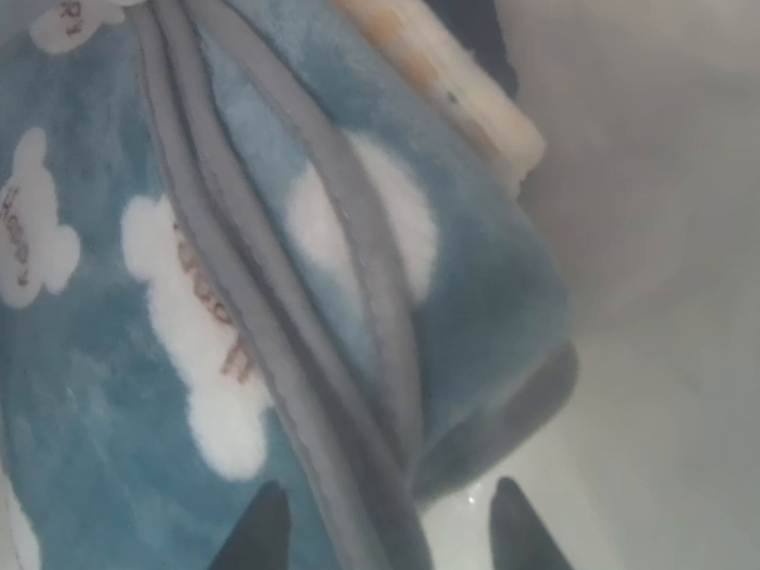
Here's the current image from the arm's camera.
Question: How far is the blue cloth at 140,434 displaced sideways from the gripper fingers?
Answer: 6.8 centimeters to the left.

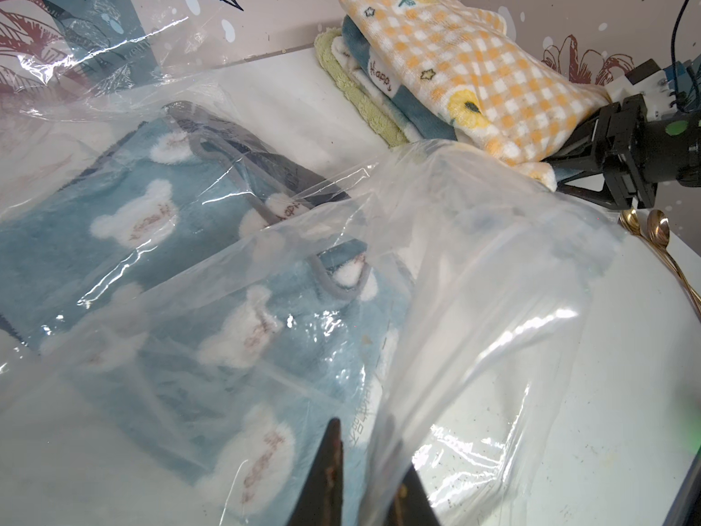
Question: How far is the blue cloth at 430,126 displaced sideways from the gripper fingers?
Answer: 8.5 centimeters to the right.

